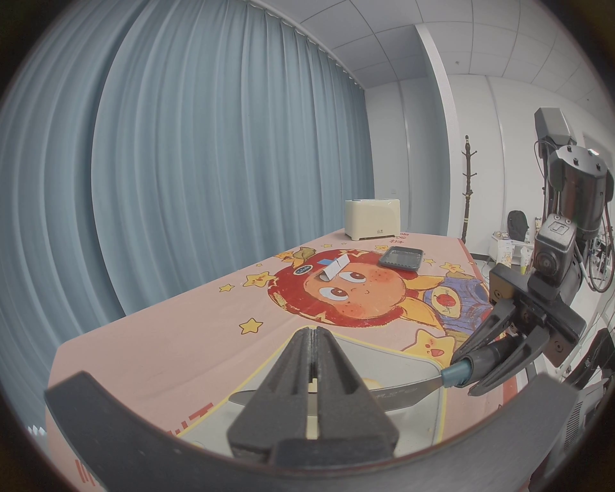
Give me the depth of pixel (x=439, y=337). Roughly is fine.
It's 17 cm away.
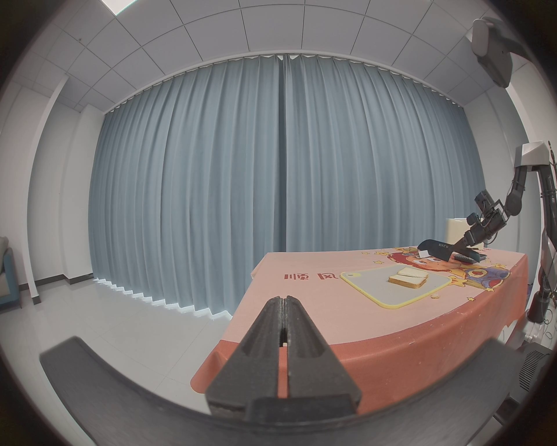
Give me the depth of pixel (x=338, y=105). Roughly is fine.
It's 109 cm away.
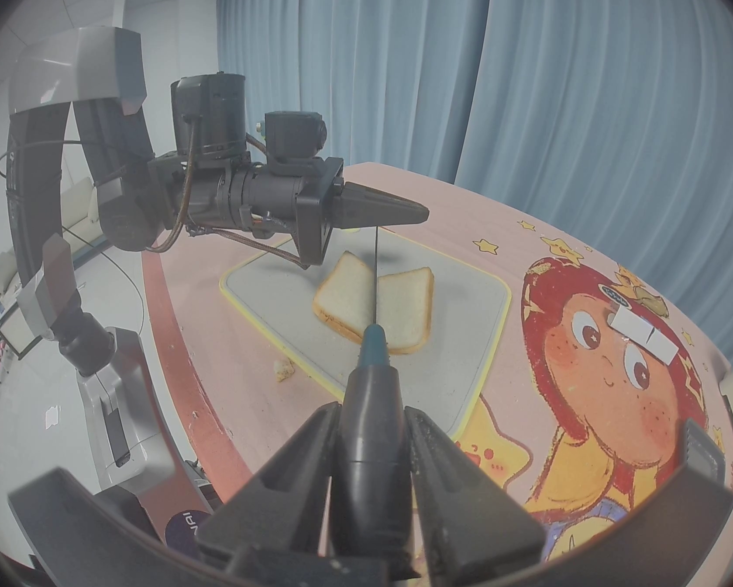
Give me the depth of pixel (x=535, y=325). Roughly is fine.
It's 19 cm away.
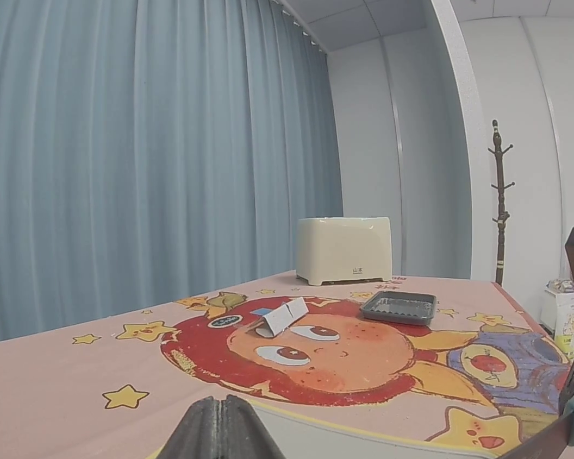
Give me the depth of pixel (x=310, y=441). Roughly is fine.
It's 15 cm away.
